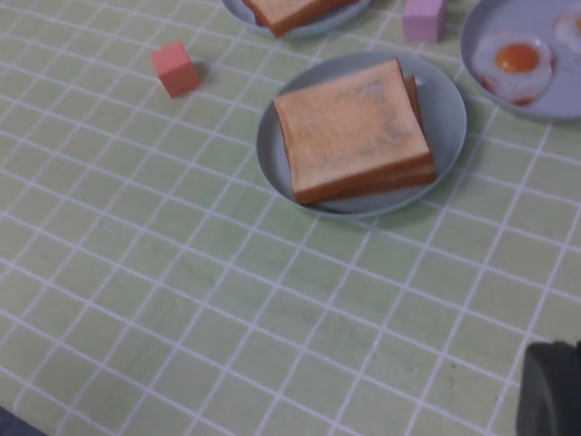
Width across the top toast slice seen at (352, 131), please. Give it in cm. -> My estimate is 11.6 cm.
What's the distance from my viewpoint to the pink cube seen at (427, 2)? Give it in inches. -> The pink cube seen at (427, 2) sits about 25.0 in away.
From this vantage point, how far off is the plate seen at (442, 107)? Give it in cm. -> Roughly 59.6 cm from the viewpoint.
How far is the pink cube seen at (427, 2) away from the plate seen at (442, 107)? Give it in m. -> ~0.119 m
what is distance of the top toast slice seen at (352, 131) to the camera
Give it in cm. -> I'd say 54.7 cm.
